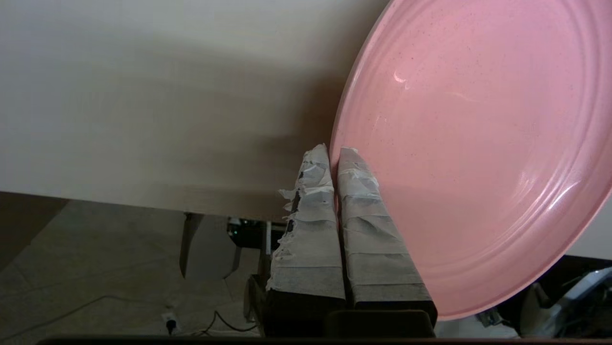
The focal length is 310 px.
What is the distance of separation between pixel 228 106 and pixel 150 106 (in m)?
0.038

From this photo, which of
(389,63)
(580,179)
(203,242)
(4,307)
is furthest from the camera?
(4,307)

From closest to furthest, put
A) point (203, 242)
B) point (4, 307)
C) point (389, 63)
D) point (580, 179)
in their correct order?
point (389, 63) < point (580, 179) < point (203, 242) < point (4, 307)

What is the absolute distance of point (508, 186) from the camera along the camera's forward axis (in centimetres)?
20.5

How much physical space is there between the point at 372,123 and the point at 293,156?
50 millimetres

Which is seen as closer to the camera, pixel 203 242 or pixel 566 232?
pixel 566 232

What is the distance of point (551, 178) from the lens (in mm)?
205

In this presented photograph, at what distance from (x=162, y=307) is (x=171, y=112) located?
1518 millimetres

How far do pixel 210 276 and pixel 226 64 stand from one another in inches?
39.09

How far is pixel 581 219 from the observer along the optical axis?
0.203 metres

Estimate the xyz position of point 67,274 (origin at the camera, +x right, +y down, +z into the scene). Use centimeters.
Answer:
(-96.5, 38.7, 123.2)

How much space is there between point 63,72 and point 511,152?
252 millimetres

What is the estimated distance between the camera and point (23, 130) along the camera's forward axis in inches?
5.88

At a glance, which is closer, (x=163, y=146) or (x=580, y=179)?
(x=163, y=146)

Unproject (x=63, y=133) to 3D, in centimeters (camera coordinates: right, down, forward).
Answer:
(-12.2, -2.2, 15.3)

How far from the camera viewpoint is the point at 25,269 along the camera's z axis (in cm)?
118.9

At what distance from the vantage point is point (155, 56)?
0.146 meters

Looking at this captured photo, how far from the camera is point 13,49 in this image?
0.440ft

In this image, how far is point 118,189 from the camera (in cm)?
17.1

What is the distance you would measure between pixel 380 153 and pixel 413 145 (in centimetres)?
2.3

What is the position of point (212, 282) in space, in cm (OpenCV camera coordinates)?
(-42.6, 46.9, 138.2)

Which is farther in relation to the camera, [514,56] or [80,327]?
[80,327]

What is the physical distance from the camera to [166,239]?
1.228 meters
